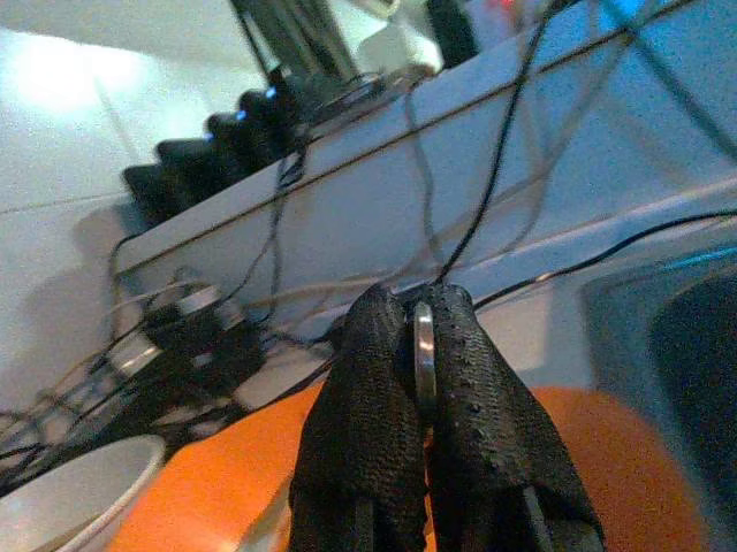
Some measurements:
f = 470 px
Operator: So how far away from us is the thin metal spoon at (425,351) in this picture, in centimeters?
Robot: about 7.1cm
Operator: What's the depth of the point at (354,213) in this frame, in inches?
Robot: about 21.4in
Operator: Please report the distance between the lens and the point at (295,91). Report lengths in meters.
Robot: about 0.570m
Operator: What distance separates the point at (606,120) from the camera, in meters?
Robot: about 0.421m
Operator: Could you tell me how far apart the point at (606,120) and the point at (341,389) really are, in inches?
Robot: about 17.5in
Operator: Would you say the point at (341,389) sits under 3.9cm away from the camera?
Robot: no
